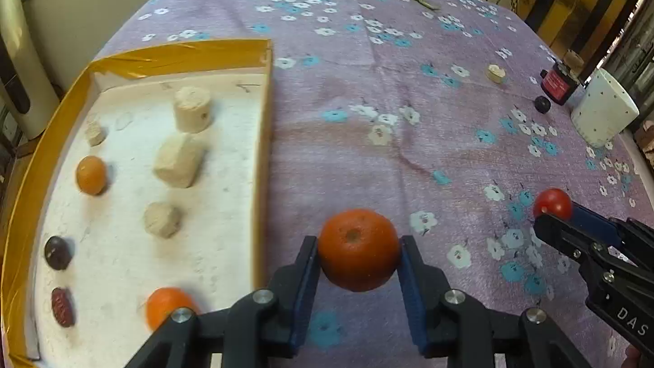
Prompt: Please check if the orange's width goes beyond 2 cm.
Response: Yes

Prompt: Tell me the distance from the viewpoint to the orange. [centimetres]
Response: 10.2

